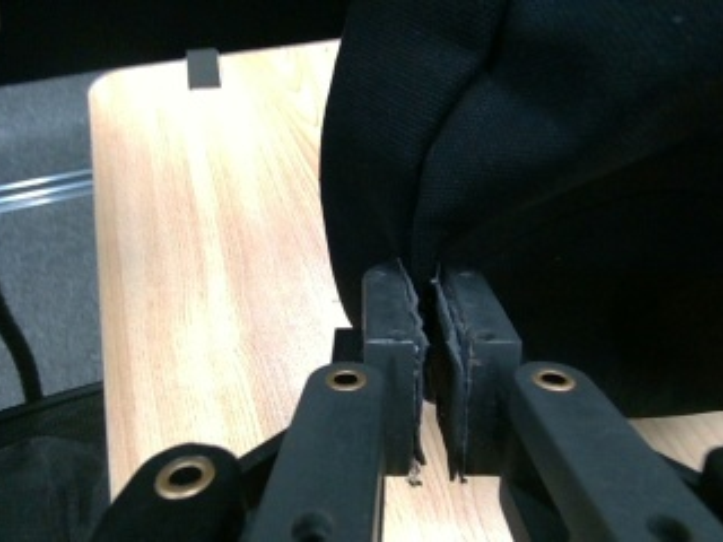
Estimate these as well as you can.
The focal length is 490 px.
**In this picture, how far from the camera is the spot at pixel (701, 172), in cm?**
9.8 centimeters.

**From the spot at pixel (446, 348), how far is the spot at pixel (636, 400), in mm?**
110 millimeters.

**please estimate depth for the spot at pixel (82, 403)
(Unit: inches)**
13.4 inches.

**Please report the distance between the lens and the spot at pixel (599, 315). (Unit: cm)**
14.0 centimeters.

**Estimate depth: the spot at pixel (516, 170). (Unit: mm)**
83 millimeters.

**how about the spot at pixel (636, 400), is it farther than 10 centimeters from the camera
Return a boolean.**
True

